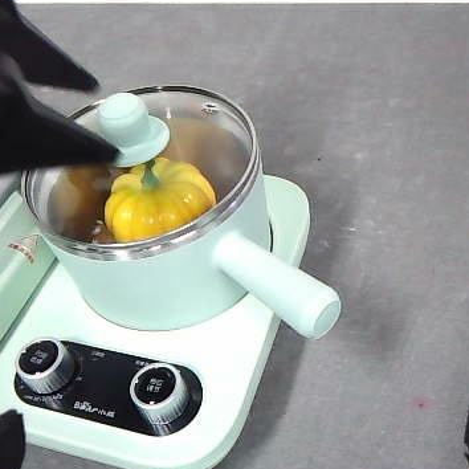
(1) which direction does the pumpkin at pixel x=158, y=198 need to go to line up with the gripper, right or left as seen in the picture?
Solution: right
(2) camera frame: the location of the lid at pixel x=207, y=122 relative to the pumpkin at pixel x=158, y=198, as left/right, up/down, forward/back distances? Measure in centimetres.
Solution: 3.5 cm to the right, 5.4 cm up and 0.2 cm forward
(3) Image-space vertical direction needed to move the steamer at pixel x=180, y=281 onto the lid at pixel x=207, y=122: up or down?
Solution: up
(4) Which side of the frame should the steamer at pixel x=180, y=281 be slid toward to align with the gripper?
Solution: right
